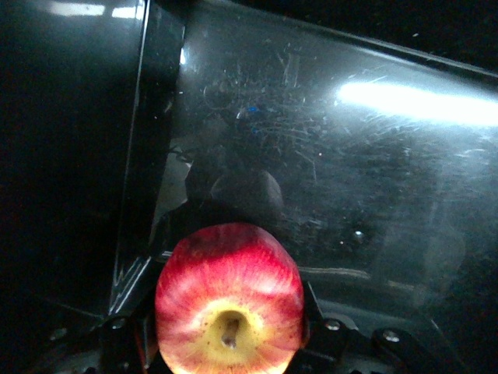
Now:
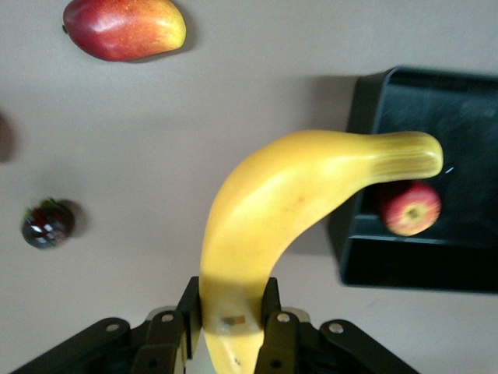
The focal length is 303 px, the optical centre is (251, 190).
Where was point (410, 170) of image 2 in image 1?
moved
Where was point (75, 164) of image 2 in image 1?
out of view
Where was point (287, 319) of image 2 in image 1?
on the gripper
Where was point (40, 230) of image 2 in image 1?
out of view
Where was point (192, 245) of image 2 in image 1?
out of view
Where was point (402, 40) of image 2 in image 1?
out of view
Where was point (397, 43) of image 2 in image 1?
out of view
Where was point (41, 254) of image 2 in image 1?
out of view
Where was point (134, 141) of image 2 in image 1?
out of view
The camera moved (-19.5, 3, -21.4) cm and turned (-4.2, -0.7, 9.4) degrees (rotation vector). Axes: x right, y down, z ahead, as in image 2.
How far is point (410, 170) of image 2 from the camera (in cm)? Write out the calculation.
Match in image 1: it moved, so can't triangulate
Estimated depth ≈ 11.4 cm
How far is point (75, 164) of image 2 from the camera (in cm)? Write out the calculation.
Match in image 1: out of view, so can't triangulate
Estimated depth ≈ 39.9 cm
